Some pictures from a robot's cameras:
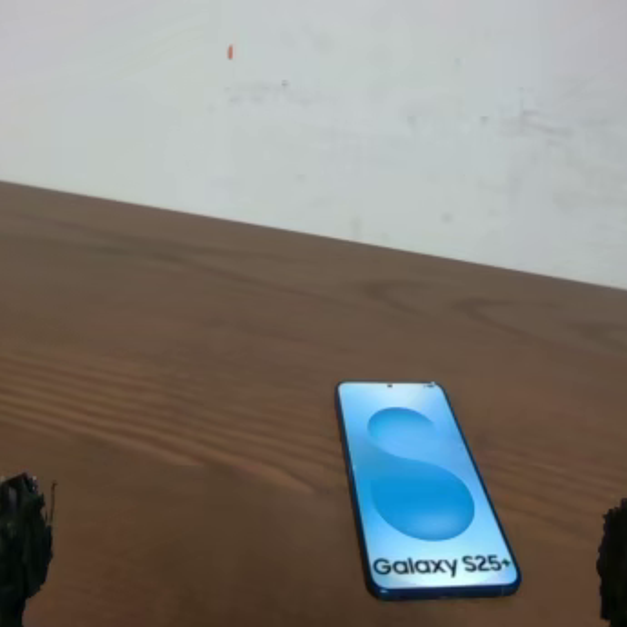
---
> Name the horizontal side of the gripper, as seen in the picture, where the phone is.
right
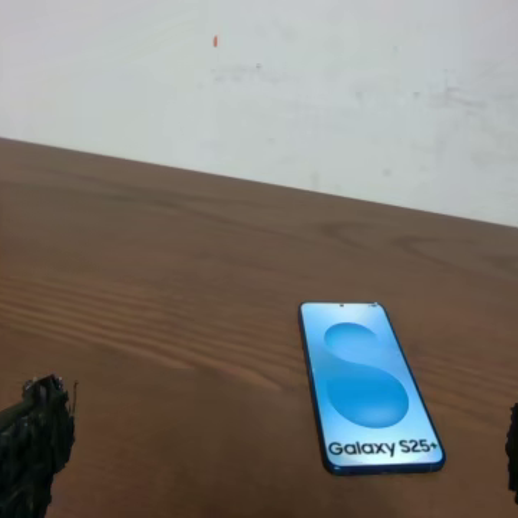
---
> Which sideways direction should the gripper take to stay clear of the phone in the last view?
left
